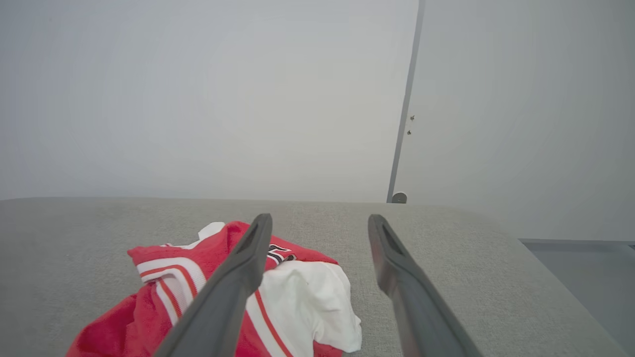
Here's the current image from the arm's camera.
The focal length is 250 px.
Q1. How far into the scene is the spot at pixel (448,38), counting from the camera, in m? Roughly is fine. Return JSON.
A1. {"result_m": 0.53}

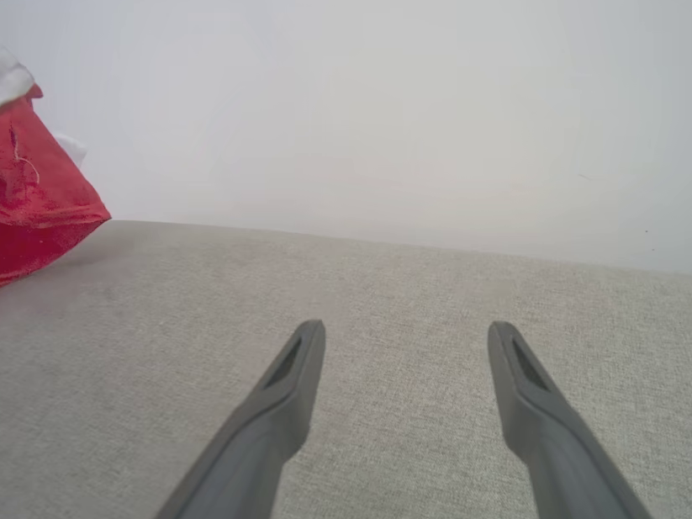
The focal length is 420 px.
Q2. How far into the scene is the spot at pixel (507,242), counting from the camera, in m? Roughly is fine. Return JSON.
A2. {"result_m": 0.53}

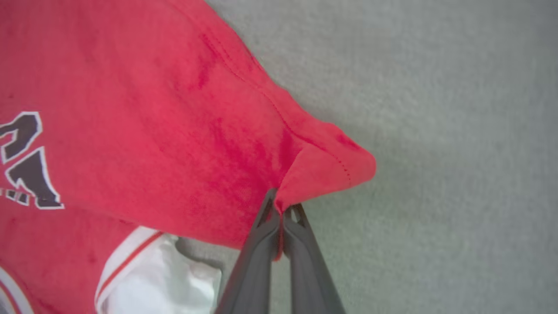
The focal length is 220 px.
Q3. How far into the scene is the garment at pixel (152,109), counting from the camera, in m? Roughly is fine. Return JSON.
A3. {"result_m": 0.14}

